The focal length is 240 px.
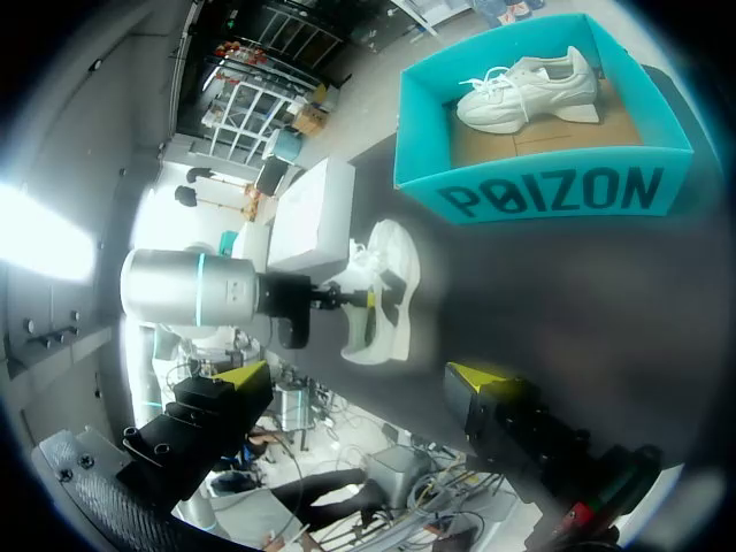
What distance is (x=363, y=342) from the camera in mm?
441

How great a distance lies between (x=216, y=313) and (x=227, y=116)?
4.26m

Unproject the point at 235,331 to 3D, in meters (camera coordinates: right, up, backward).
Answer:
(-2.357, -1.023, -4.054)

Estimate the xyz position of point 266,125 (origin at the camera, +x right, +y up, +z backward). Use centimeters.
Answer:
(-154.0, 246.6, -318.5)

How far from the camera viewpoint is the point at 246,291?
28.1 centimetres

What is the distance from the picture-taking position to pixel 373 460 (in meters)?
1.00

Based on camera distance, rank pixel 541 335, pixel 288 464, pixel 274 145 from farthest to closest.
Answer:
pixel 274 145 > pixel 288 464 > pixel 541 335

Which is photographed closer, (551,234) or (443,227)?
(551,234)

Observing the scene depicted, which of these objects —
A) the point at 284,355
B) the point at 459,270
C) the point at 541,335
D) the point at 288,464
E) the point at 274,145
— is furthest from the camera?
the point at 274,145

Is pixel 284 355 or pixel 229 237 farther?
pixel 229 237

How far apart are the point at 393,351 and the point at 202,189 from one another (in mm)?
4909

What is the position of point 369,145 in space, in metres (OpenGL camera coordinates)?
(0.080, 1.175, -1.940)

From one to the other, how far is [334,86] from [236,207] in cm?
289.4

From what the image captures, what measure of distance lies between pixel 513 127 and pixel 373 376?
57.6cm

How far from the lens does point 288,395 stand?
1.90m

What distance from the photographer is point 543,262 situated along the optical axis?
0.912 feet

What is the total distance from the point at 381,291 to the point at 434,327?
0.12 meters

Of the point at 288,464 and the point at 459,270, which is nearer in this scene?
the point at 459,270

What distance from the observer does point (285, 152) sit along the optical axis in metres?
3.23

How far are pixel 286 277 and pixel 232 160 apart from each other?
5.09m

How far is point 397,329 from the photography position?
438 mm

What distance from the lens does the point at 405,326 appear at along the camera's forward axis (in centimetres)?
44.6

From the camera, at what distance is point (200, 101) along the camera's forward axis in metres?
3.04
